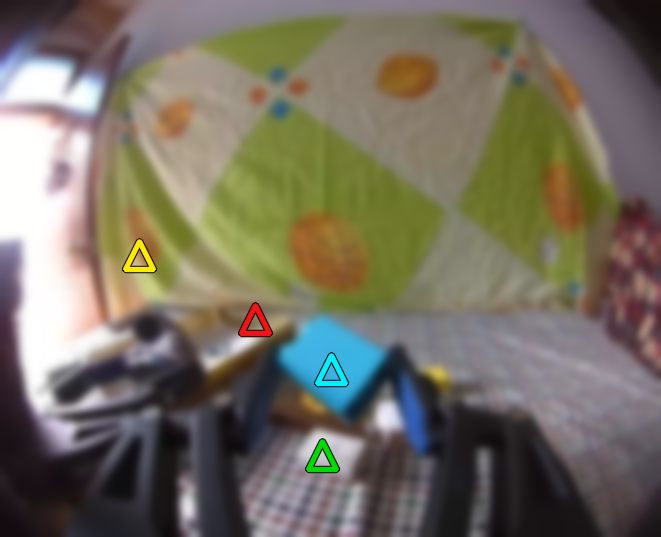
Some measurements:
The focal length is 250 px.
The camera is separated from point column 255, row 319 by 418 millimeters.
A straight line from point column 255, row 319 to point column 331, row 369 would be 347 millimeters long.
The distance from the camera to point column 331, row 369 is 99 millimeters.
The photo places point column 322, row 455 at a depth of 166 millimeters.
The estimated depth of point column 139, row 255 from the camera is 537 millimeters.
